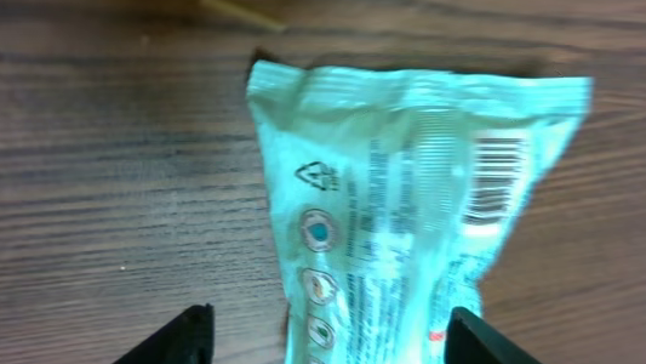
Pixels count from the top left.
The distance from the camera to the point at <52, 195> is 105 mm.
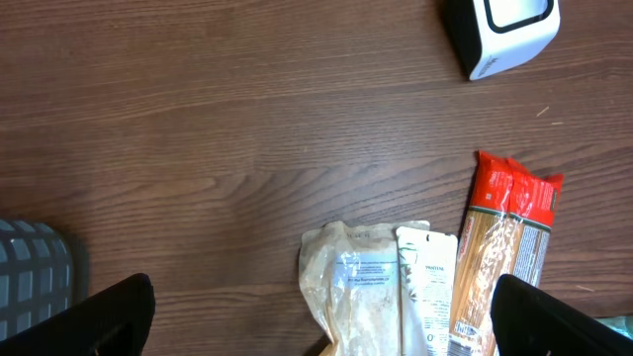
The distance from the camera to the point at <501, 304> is 81 mm.
